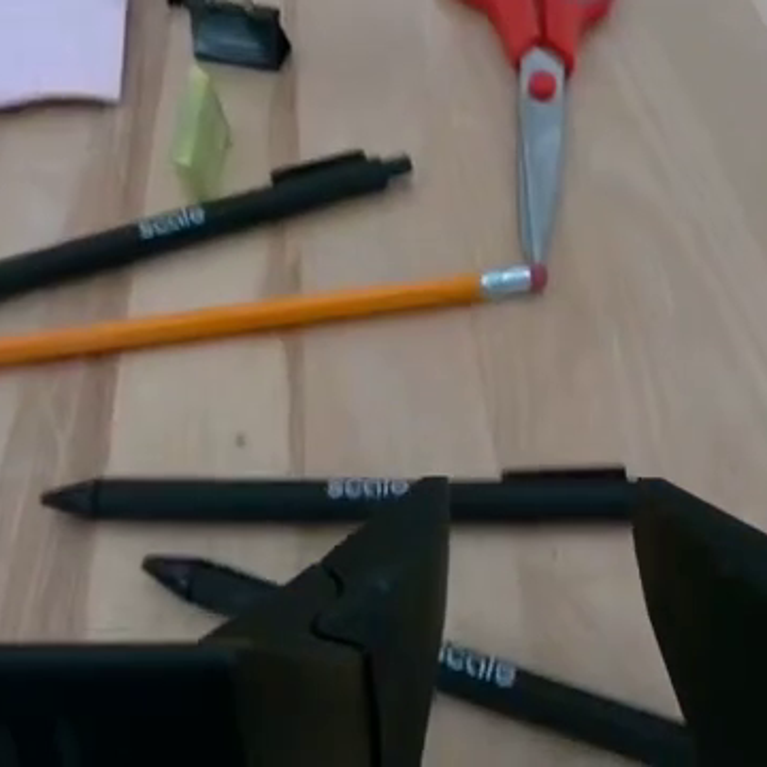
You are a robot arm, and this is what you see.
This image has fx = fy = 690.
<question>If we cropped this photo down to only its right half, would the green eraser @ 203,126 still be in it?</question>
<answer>no</answer>
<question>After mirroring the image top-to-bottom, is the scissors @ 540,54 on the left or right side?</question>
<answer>right</answer>
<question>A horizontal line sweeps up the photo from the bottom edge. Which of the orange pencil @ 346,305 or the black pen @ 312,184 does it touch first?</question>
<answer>the orange pencil</answer>
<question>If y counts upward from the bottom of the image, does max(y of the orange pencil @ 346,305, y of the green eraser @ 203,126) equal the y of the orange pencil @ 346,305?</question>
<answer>no</answer>
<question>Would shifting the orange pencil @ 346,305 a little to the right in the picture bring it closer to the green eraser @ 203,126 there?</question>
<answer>no</answer>
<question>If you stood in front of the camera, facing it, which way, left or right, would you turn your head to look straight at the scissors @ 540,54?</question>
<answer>left</answer>
